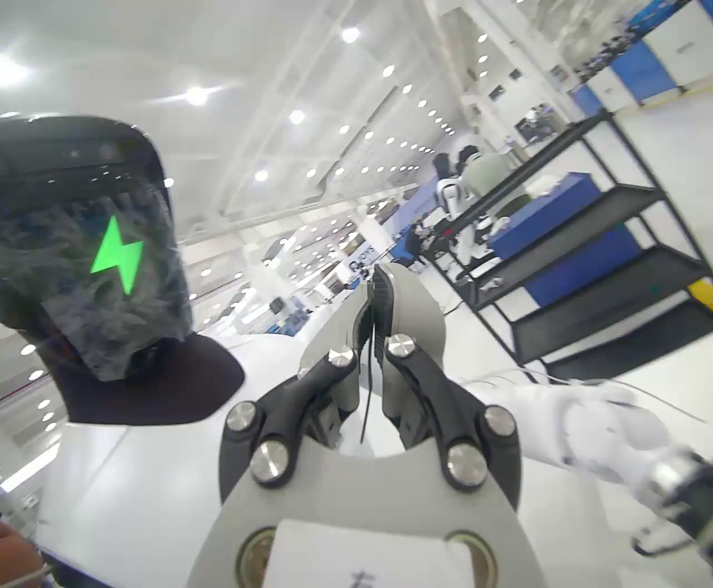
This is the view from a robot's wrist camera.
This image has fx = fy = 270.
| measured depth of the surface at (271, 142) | 4.10 m |
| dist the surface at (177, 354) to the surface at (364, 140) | 6.33 m |
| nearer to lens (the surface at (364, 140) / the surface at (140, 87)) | The surface at (140, 87) |
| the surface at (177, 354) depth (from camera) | 0.26 m |
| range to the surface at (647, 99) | 3.75 m |
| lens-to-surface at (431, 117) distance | 6.26 m |
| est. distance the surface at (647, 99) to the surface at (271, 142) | 5.78 m |
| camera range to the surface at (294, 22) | 2.98 m |
